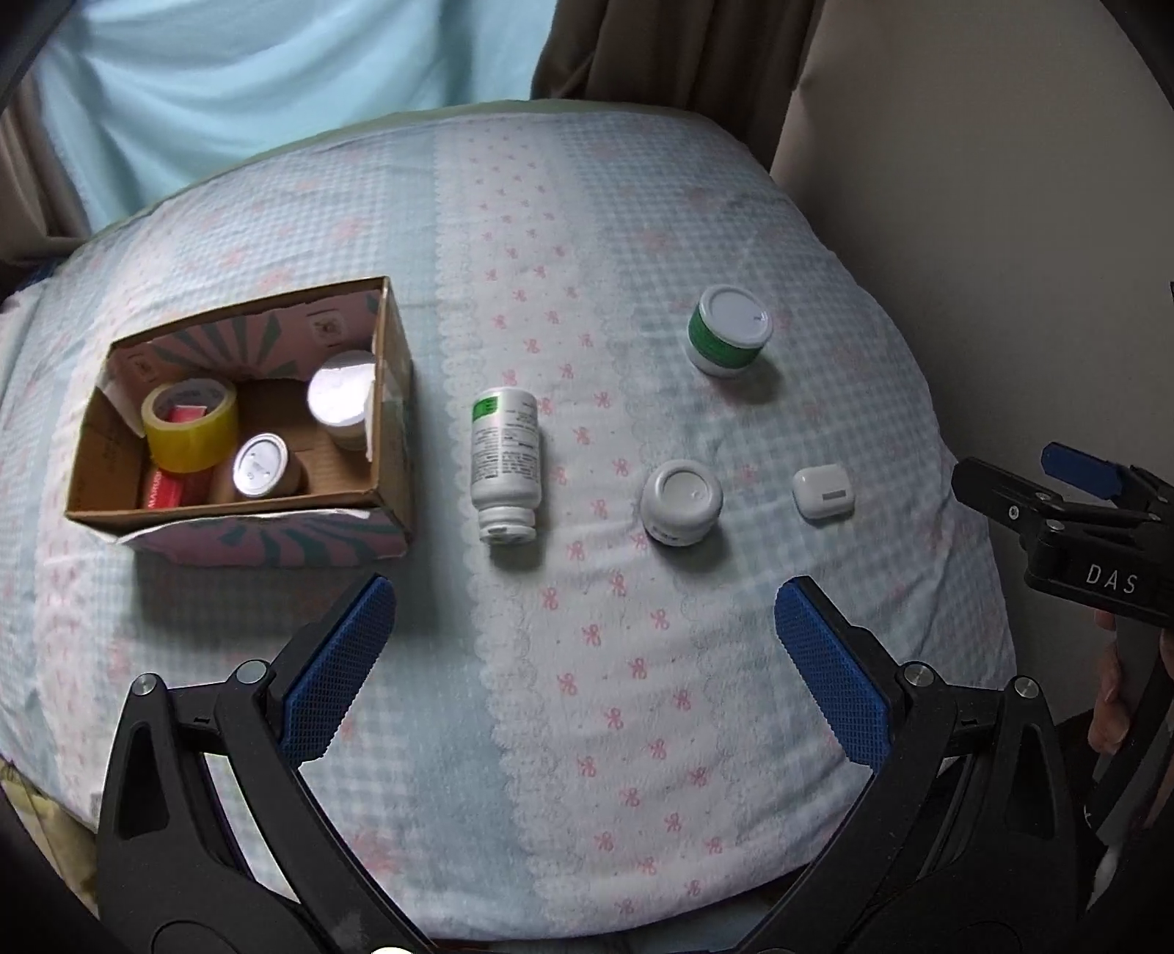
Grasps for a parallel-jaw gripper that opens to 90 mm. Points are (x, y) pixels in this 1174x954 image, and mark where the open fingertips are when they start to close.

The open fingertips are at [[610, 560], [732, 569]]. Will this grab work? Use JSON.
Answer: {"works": false, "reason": "misses"}

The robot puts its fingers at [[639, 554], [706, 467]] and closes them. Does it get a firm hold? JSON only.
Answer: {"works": true}

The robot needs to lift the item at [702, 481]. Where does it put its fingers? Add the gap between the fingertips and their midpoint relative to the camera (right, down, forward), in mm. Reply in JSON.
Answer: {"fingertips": [[634, 476], [713, 545]], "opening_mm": 78, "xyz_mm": [63, 45, 322]}

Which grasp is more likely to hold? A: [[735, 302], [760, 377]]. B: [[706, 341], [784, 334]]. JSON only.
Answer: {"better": "A", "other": "finger_hits_object"}

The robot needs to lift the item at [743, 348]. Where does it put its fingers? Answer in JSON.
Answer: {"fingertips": [[682, 312], [768, 360]]}

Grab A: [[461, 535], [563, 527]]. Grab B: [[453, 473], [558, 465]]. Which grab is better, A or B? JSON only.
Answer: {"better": "B", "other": "off_balance"}

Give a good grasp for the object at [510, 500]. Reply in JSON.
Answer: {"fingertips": [[459, 472], [554, 470]]}

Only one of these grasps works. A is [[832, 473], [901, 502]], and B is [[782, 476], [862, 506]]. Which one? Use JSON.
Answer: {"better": "B", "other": "finger_hits_object"}

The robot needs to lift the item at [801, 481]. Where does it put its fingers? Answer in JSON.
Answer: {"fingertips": [[787, 479], [858, 503]]}

